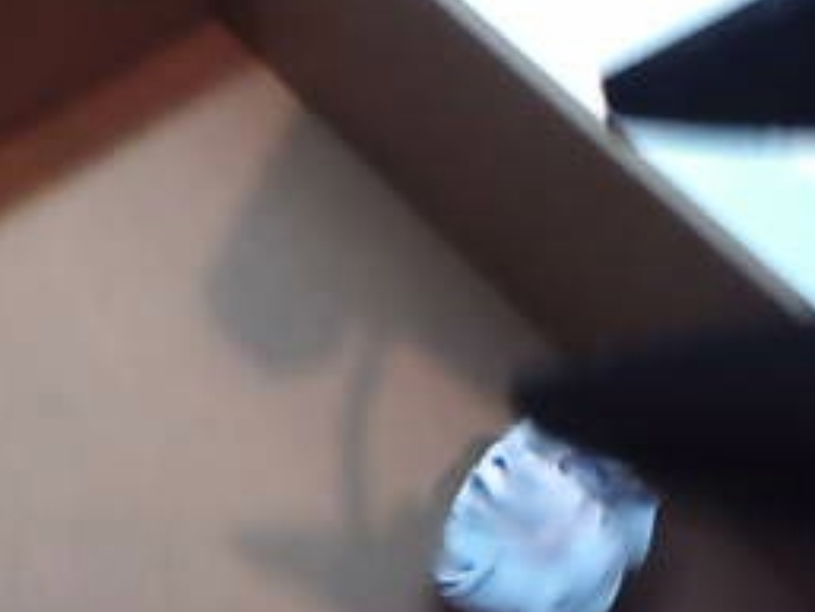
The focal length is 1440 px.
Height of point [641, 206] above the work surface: 2.0 inches.
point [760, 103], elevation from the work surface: 4.4 inches.
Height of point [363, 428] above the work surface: 0.0 inches.
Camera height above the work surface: 10.4 inches.
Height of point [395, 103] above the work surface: 0.8 inches.
